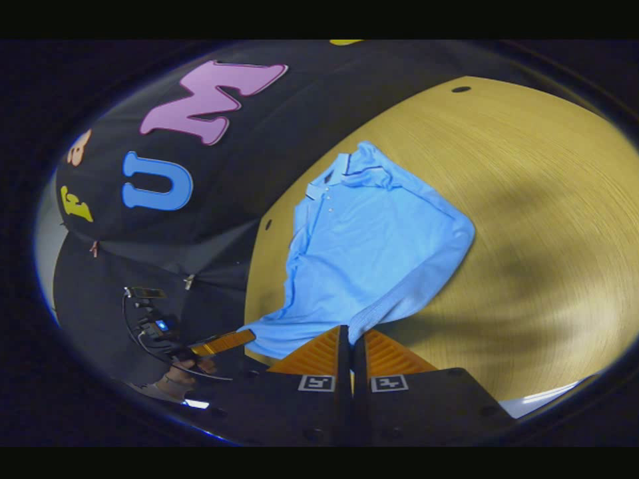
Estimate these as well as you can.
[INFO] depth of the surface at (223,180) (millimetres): 632
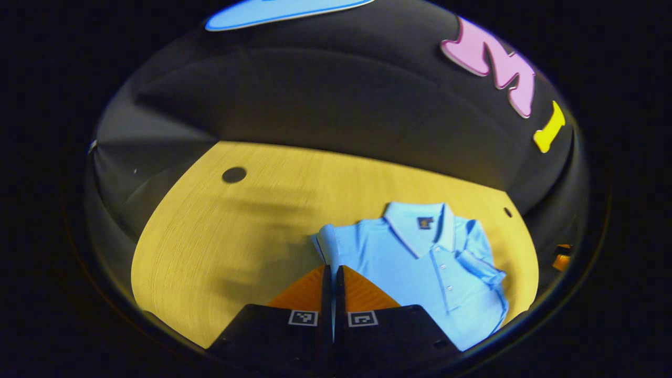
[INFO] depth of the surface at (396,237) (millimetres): 257
